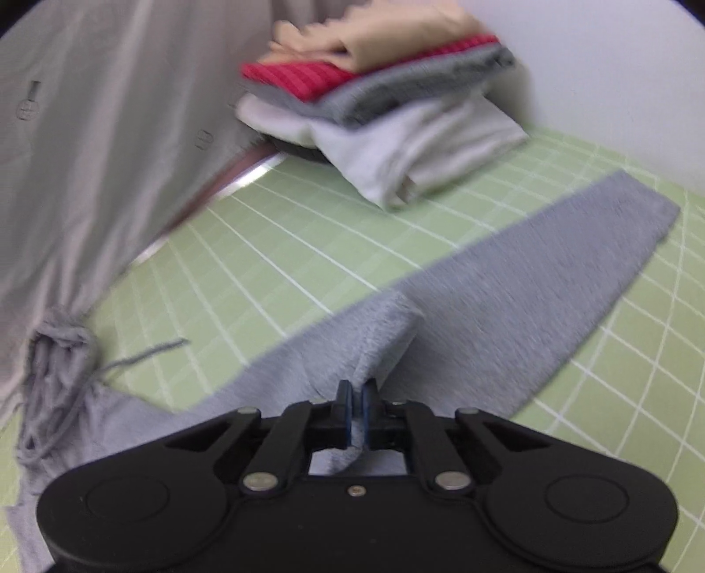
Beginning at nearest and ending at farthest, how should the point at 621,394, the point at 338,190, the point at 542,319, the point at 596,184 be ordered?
1. the point at 621,394
2. the point at 542,319
3. the point at 596,184
4. the point at 338,190

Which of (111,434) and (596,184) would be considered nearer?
(111,434)

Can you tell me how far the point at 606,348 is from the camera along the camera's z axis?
174mm

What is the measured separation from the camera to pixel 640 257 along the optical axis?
0.202 metres

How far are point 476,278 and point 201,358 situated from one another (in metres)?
0.236

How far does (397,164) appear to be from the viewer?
27.7 centimetres

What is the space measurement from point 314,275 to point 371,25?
0.251 meters

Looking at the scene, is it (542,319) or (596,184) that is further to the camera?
(596,184)

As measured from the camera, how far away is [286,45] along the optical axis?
31.8cm

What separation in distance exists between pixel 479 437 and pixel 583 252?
0.228 m

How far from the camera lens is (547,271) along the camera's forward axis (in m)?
0.222

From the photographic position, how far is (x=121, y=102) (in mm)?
283

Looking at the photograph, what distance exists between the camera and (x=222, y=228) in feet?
1.289

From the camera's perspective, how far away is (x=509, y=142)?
334 millimetres

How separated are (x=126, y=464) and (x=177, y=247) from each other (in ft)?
1.382

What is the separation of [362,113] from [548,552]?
0.316 metres

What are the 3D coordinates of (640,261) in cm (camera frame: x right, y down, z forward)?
(23.5, -3.7, 20.0)

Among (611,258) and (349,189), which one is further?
(349,189)

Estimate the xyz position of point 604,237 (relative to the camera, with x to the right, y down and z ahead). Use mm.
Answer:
(213, -59, 225)

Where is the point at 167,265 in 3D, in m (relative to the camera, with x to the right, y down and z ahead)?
(-0.254, -0.053, 0.377)

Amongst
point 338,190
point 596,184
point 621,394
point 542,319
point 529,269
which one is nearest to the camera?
point 621,394

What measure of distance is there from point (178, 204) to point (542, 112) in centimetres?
54.7

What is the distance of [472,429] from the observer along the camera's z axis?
7.6cm
